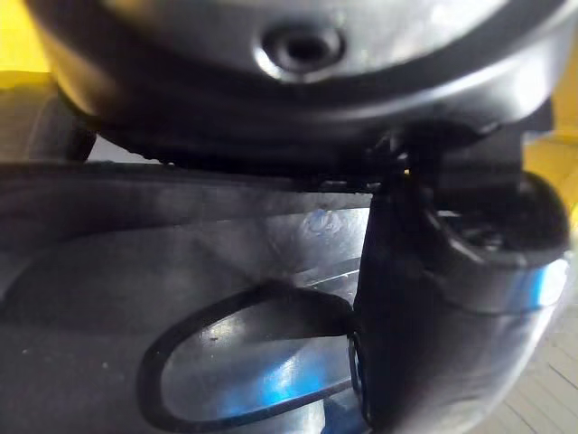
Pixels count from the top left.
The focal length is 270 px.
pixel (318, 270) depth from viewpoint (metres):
0.088
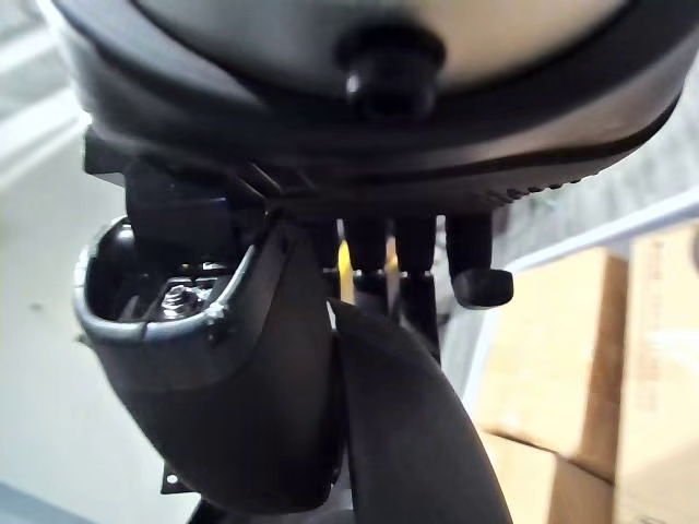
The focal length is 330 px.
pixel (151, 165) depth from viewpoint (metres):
0.062
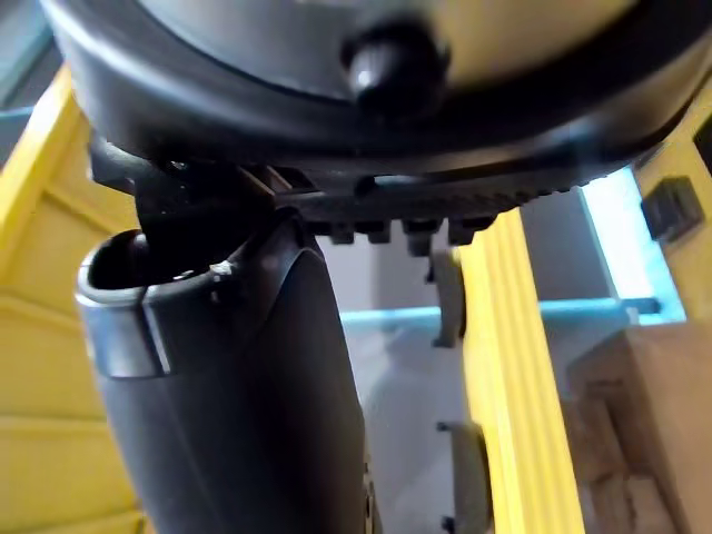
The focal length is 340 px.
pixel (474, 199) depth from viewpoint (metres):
0.076
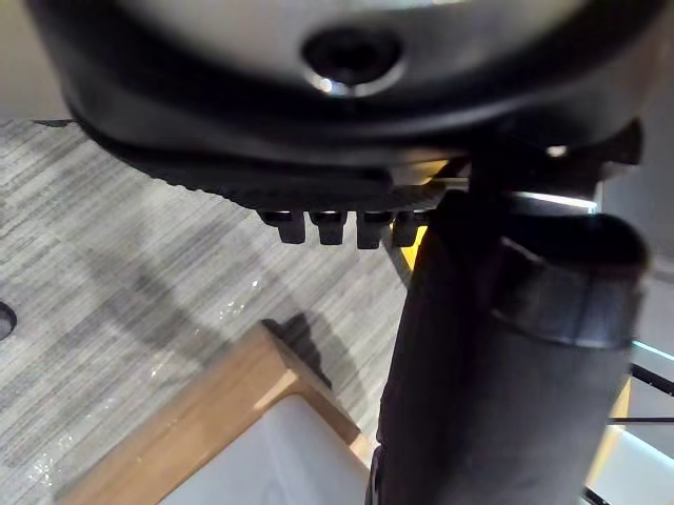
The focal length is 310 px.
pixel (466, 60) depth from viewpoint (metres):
0.042
